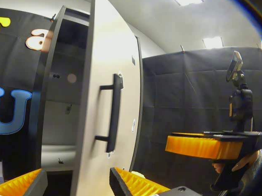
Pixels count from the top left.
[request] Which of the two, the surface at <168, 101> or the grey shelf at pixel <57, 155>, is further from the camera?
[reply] surface at <168, 101>
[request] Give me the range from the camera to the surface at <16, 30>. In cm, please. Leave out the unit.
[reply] 54.6
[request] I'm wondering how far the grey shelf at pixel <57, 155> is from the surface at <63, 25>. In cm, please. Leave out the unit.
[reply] 60.5
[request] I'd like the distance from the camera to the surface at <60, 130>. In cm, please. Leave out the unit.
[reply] 57.6
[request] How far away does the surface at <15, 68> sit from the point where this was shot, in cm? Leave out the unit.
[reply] 54.6
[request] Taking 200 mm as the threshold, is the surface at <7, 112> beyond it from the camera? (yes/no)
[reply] Yes
